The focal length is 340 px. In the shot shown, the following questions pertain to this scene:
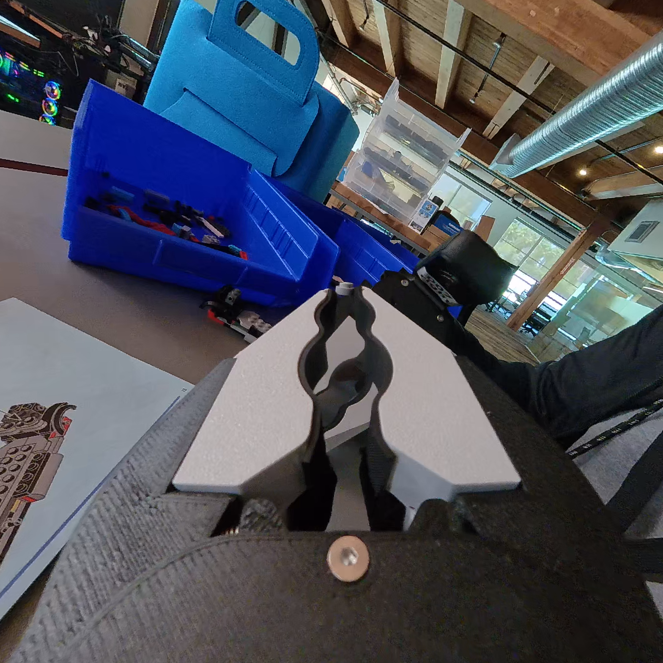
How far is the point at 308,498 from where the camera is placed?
0.214m

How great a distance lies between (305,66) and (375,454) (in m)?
0.630

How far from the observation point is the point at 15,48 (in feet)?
8.193

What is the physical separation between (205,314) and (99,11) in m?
4.972

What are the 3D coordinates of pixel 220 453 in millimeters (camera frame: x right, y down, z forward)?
(-22, 25, 71)

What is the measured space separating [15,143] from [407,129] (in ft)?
5.402

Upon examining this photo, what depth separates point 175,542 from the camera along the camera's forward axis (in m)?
0.057

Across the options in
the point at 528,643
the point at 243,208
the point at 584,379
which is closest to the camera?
the point at 528,643

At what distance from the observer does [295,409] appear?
81 millimetres

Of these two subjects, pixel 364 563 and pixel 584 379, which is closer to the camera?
pixel 364 563

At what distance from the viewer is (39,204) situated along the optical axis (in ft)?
1.099

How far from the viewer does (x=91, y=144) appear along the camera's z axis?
0.455m

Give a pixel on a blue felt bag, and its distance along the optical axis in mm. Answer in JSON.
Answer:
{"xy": [249, 99], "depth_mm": 559}

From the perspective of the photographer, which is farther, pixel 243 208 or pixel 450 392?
pixel 243 208

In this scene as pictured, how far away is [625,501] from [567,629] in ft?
0.920

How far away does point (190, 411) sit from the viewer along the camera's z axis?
81 mm

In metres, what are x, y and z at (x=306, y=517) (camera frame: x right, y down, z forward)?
(-0.014, 0.110, 0.202)

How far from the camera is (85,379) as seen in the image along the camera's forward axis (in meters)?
0.204

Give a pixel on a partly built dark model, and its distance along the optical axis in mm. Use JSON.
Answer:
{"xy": [240, 315], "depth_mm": 328}
